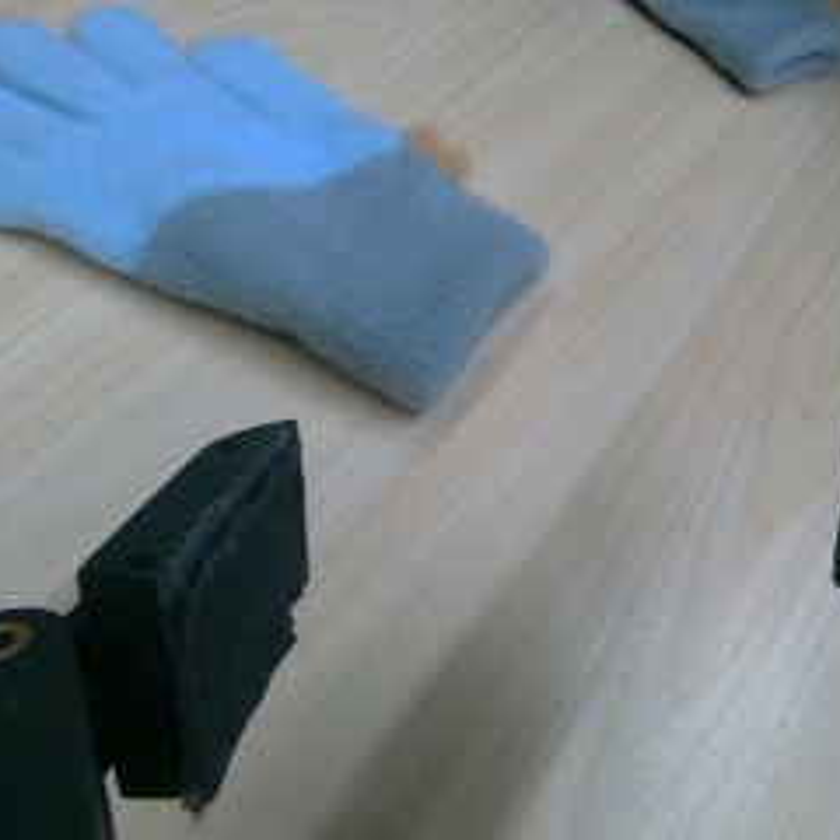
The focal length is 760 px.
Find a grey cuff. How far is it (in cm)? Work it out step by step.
Position in the image: (369, 264)
Opposite edges: (229, 192), (494, 319)
Size in the image = √((494 − 229)² + (319 − 192)²) = 294 px
True size ≈ 6.1 cm
Distance = focal length × true size / size in the image = 760 × 6.1 / 294 = 15.8 cm
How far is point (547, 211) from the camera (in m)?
0.200
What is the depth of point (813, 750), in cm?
14.3
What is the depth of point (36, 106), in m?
0.165
